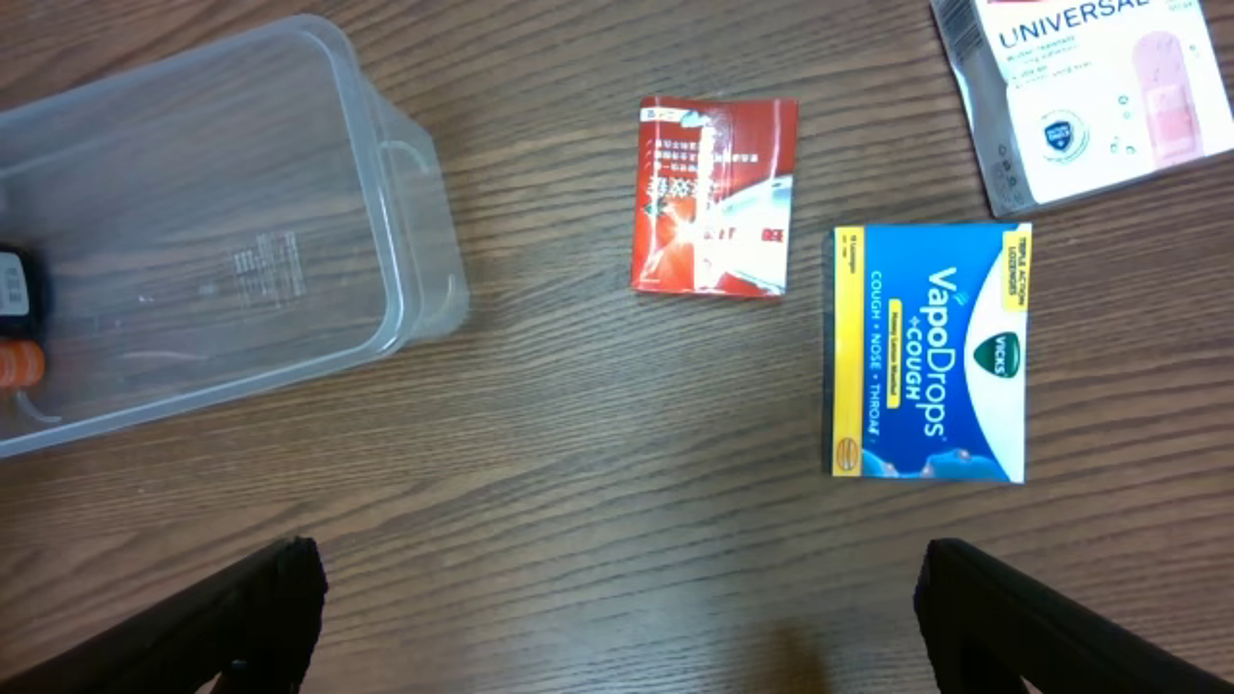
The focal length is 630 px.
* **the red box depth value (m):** 0.279
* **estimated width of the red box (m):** 0.067
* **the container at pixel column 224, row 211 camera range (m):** 0.351
